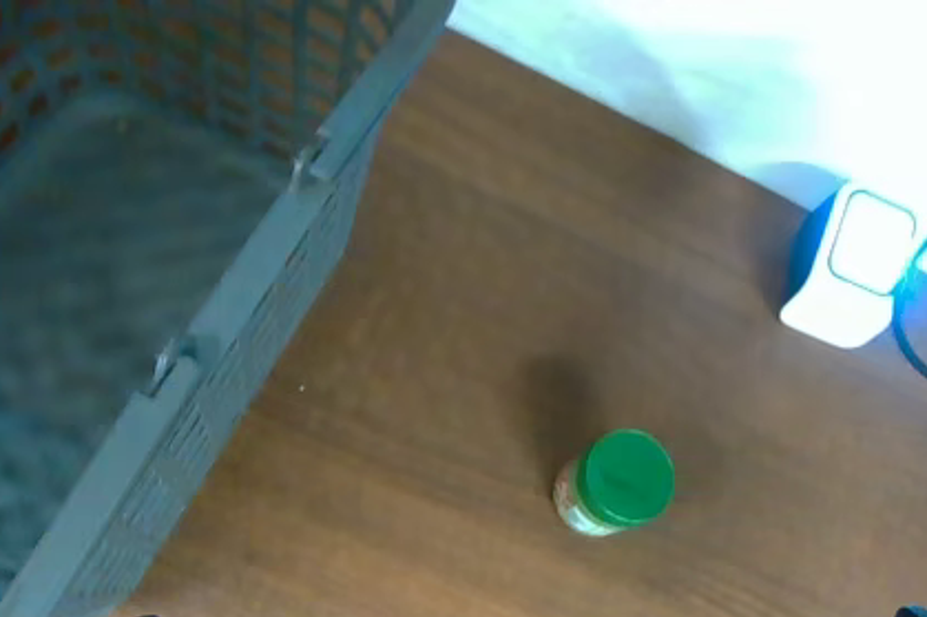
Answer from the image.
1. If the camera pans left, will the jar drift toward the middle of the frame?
no
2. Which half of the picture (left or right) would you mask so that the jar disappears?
right
